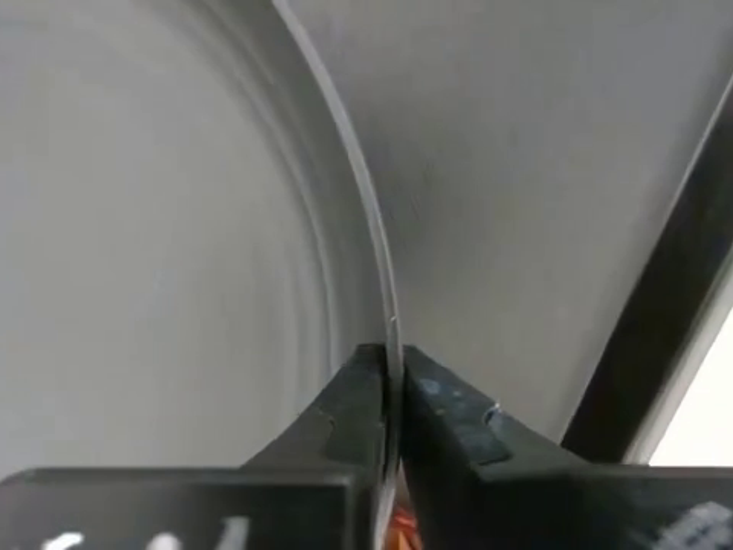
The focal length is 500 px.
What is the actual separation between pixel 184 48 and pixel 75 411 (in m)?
0.11

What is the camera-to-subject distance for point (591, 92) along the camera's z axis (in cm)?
16.5

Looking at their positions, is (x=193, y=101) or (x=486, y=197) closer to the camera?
(x=193, y=101)

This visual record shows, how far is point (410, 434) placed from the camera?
0.294 ft

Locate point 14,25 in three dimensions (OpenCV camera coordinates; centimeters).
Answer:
(-9.5, -6.8, 12.8)

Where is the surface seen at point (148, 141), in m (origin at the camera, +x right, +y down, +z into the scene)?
(-0.060, -0.037, 0.133)

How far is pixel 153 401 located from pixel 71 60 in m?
0.10

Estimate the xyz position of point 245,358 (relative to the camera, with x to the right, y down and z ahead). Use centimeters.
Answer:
(-3.5, 2.4, 14.1)

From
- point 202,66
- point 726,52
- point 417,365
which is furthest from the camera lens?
point 726,52

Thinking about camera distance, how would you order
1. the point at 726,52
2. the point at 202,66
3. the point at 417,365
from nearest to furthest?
1. the point at 417,365
2. the point at 202,66
3. the point at 726,52

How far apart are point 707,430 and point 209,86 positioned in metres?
0.21

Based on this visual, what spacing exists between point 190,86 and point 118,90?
20 millimetres

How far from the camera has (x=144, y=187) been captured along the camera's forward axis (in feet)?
0.44

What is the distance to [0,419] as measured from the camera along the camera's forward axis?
149 mm

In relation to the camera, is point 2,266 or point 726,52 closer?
point 2,266

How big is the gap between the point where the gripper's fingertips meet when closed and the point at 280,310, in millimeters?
43

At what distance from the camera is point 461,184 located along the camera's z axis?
0.555 feet

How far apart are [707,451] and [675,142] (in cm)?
11.5

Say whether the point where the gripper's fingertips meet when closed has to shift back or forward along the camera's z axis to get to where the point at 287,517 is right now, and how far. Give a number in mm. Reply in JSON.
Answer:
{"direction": "back", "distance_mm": 76}

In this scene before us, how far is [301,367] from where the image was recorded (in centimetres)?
14.1

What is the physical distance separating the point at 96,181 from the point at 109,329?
1.70 inches

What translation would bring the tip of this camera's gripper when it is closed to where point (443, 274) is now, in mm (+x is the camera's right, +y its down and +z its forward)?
(21, -20, 66)

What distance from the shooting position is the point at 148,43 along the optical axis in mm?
127

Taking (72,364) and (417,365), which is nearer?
(417,365)

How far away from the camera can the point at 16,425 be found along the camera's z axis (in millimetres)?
148

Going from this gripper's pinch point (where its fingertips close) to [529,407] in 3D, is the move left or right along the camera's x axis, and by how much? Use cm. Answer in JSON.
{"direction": "right", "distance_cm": 5.6}

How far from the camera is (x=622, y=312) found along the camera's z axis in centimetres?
18.1
